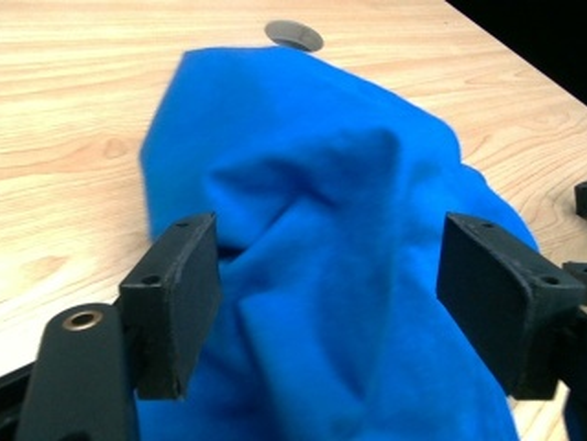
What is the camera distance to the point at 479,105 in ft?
1.097

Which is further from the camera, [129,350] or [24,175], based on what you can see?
[24,175]

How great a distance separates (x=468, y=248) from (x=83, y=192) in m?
0.169

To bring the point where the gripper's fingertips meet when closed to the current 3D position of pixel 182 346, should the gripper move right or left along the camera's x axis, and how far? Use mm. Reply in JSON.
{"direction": "left", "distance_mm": 29}

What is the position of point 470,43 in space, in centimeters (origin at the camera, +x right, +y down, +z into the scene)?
(18.4, -18.4, 41.3)

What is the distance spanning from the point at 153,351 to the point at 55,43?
255mm

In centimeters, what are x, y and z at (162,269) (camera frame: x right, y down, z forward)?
(-2.4, 0.9, 7.3)

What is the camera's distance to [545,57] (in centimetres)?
92.7

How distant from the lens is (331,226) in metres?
0.130

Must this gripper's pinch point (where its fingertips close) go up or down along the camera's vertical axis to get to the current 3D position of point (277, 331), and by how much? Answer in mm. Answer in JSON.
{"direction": "down", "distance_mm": 25}

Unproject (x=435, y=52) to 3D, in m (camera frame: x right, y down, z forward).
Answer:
(0.135, -0.159, 0.377)

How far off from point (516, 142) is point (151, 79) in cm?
27.2

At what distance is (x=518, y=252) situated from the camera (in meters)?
0.078

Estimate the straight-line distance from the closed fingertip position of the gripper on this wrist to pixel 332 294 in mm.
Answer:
19

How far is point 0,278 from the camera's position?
0.496 feet

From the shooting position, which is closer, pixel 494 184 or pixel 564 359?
pixel 564 359

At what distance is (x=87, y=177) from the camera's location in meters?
0.190

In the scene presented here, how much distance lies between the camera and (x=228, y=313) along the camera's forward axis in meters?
0.110

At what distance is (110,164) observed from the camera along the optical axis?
198 millimetres

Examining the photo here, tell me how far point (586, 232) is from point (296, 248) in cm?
23.4

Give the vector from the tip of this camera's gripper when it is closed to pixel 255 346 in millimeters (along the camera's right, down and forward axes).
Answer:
(-20, 29, 3)

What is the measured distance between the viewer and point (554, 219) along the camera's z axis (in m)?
0.262

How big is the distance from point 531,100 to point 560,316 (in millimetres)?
368

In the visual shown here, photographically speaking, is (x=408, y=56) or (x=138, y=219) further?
(x=408, y=56)

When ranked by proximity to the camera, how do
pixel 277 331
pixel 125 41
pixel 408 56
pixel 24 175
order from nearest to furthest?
1. pixel 277 331
2. pixel 24 175
3. pixel 125 41
4. pixel 408 56

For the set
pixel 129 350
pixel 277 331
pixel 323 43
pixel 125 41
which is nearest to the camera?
pixel 129 350

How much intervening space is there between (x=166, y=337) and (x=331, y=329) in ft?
0.207
